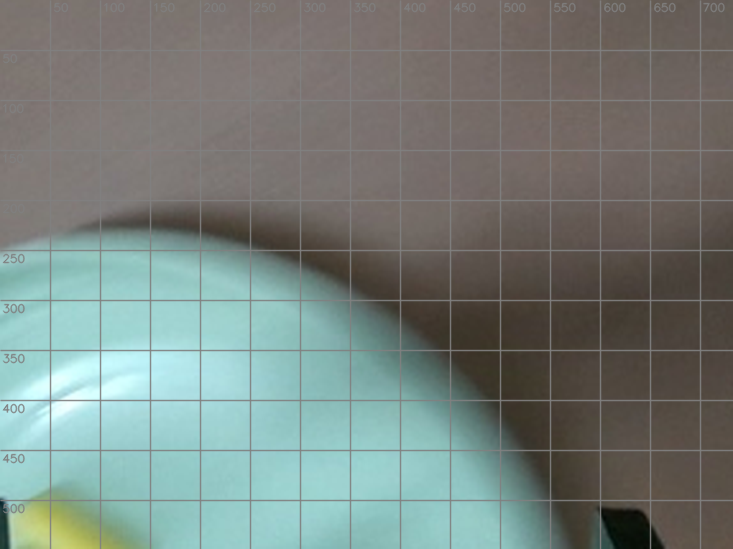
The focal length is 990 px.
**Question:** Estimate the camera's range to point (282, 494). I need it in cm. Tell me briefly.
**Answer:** Estimated at 24.6 cm.

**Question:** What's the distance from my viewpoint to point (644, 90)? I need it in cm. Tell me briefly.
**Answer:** The camera is 22.0 cm from point (644, 90).

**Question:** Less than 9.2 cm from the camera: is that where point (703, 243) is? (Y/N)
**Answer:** N

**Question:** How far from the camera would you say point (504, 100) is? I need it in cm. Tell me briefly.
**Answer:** Its depth is about 22.6 cm.

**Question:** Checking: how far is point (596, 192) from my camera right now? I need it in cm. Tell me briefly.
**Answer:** 22.6 cm or so.

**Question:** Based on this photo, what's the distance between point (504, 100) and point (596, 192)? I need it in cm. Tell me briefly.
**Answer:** My estimate is 3.0 cm.

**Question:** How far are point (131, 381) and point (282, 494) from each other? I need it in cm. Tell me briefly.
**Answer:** Around 4.6 cm.

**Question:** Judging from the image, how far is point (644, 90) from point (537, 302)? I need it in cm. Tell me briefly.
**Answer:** Around 5.5 cm.

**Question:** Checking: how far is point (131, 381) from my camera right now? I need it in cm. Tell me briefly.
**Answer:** About 24.7 cm.

